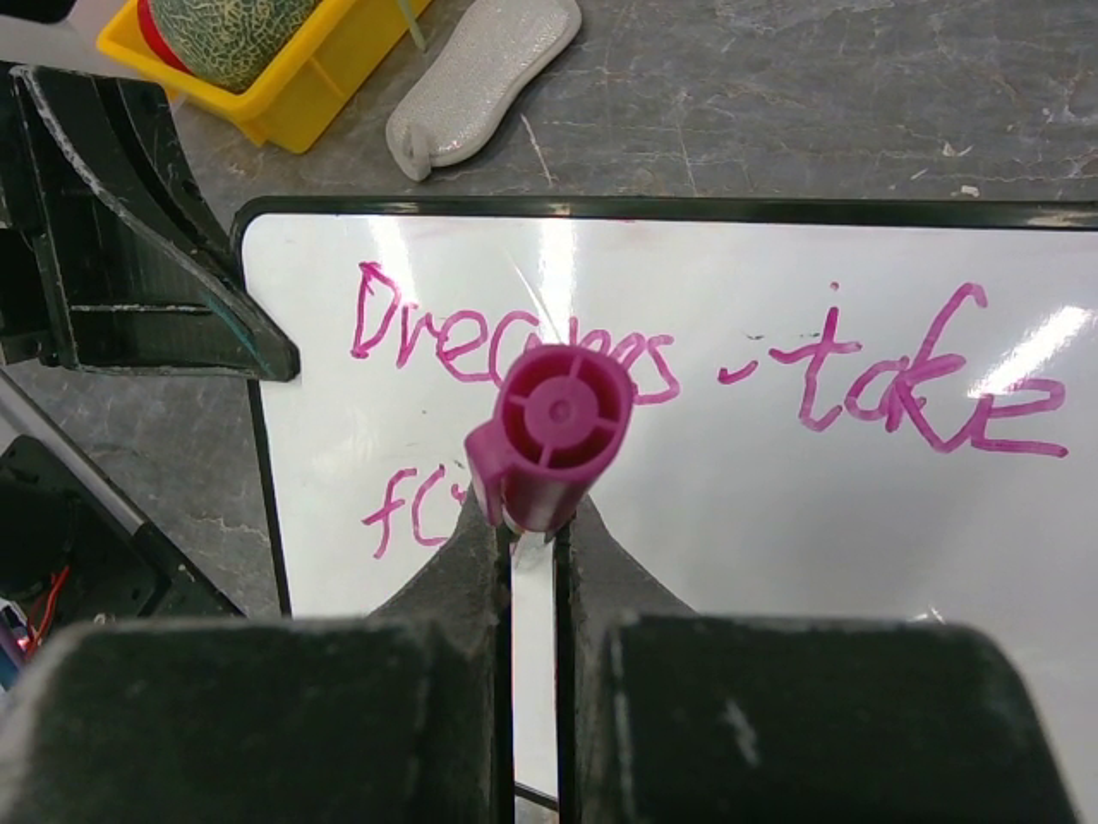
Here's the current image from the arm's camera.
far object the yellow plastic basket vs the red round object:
the red round object
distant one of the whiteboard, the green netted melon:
the green netted melon
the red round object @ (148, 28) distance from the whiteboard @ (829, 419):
0.611 metres
